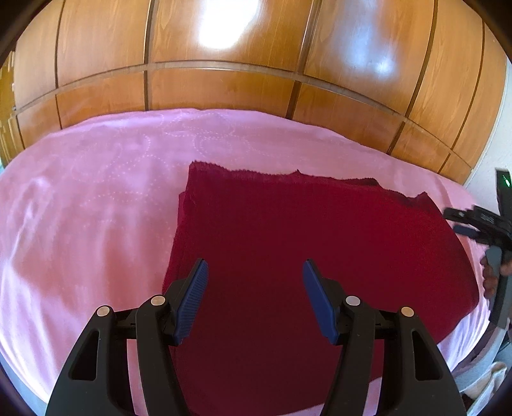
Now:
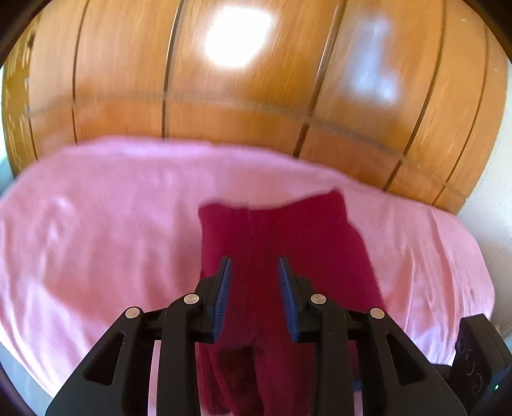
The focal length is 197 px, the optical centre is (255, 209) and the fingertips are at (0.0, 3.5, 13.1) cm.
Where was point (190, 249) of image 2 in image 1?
[164, 210]
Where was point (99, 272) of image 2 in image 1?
[64, 241]
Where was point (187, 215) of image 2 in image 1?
[163, 173]
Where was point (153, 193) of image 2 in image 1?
[130, 157]
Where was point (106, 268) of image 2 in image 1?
[72, 237]
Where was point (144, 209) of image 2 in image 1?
[118, 173]
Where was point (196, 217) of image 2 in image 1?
[173, 174]
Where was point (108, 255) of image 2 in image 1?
[74, 223]
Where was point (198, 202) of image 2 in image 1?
[178, 160]
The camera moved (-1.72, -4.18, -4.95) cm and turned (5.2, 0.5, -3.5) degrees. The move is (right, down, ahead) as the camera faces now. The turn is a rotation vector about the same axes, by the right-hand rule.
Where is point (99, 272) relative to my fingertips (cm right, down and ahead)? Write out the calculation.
In image 1: (64, 241)
Lens distortion: too large to triangulate
Depth by eye ≈ 17.4 cm
Right of the camera ≈ -19.2 cm
Down from the camera ≈ 7.7 cm
From the fingertips = (right, down, depth) − fingertips = (-19.2, 7.7, 17.4) − (0.0, 3.5, 13.1) = (-19.2, 4.2, 4.3) cm
Between the fingers? no
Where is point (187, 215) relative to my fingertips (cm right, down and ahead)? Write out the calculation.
In image 1: (163, 173)
Lens distortion: too large to triangulate
Depth by eye ≈ 29.1 cm
Right of the camera ≈ -10.6 cm
Down from the camera ≈ 0.9 cm
From the fingertips = (right, down, depth) − fingertips = (-10.6, 0.9, 29.1) − (0.0, 3.5, 13.1) = (-10.6, -2.6, 16.0) cm
Between the fingers? no
